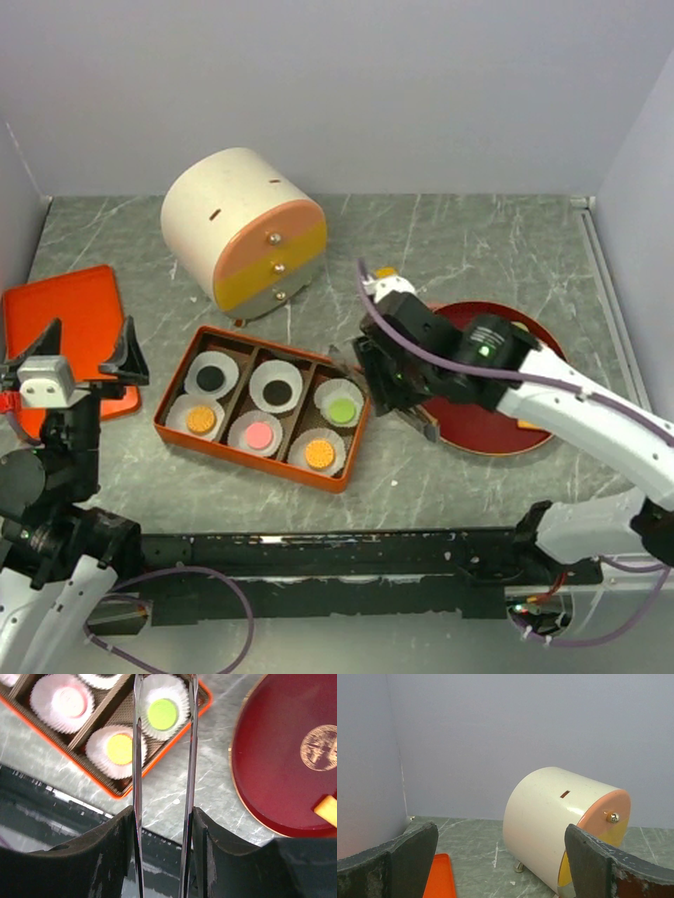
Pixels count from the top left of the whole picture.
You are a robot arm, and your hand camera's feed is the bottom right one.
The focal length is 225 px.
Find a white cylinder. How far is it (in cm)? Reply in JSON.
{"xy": [549, 813], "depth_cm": 40.2}
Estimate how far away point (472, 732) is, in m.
0.65
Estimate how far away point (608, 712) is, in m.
0.62
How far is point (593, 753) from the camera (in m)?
0.67
